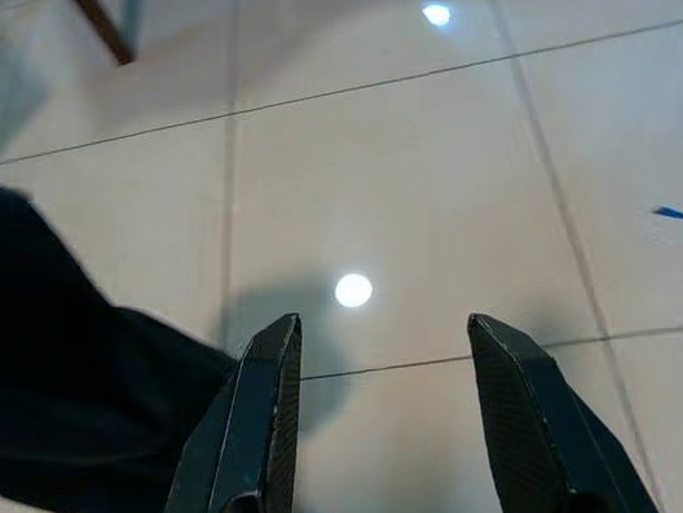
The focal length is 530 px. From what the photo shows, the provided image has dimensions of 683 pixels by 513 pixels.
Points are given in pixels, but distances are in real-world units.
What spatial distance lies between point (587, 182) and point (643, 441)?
39.9 cm

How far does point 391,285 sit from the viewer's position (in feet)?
2.756

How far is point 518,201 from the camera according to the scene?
859mm

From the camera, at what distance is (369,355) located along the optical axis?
80.4 cm

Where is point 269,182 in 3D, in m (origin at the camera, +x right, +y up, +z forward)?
(-0.133, 0.136, 0.971)

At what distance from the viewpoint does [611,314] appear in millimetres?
758

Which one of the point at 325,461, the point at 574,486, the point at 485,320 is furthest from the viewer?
the point at 325,461

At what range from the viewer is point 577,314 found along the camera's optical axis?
768 mm

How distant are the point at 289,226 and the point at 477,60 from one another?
0.480 meters

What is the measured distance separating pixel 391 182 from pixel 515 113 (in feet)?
0.828

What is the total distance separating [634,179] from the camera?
2.748 feet

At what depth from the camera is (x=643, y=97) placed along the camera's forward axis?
0.890m

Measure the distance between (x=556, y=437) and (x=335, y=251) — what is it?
810 millimetres

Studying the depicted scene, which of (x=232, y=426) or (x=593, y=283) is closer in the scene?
(x=232, y=426)

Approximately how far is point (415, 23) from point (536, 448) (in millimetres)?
1126

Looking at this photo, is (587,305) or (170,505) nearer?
(170,505)

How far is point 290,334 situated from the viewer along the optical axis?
0.099 metres

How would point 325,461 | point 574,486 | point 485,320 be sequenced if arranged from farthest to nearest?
point 325,461, point 485,320, point 574,486

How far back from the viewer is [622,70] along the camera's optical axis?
3.017 ft

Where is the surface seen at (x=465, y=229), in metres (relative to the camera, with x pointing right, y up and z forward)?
(0.200, 0.043, 0.856)

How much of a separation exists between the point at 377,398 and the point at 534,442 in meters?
0.721

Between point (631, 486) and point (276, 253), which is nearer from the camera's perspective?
point (631, 486)

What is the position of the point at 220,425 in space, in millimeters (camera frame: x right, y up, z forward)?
(-17, -24, 76)
